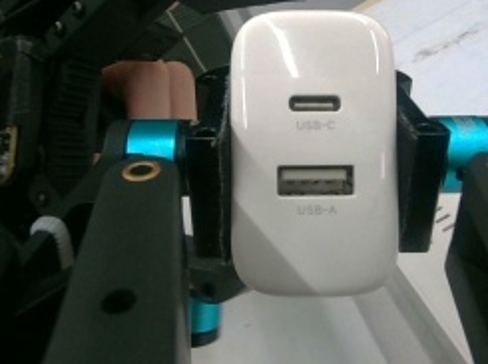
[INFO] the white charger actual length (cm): 6.2
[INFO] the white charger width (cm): 3.5
